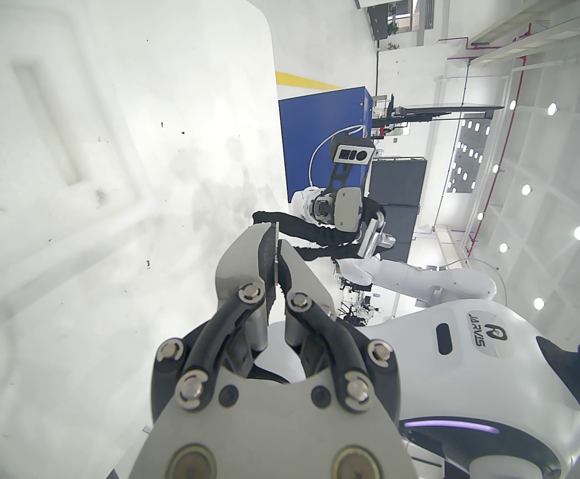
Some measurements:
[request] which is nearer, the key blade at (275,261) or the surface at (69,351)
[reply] The key blade at (275,261).
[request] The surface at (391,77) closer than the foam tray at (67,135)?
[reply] No.
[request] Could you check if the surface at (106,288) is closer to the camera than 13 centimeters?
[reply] No.
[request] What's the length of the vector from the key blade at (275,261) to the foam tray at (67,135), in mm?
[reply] 203 millimeters.
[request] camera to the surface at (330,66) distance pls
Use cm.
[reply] 292.4 centimeters.
